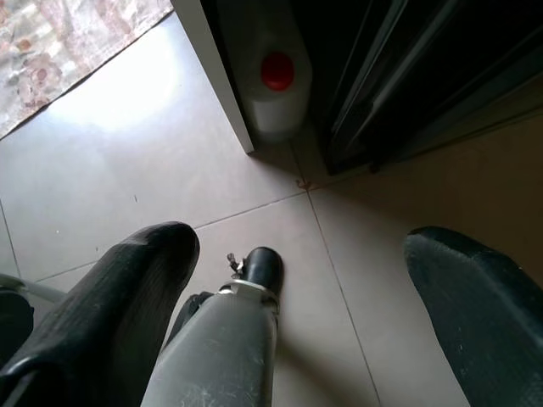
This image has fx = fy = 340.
Operator: How wide do my fingers need to spread to hold the red cap? [millimetres]
Robot: 42 mm.
Operator: what depth is the red cap at
[millimetres]
Robot: 435 mm.
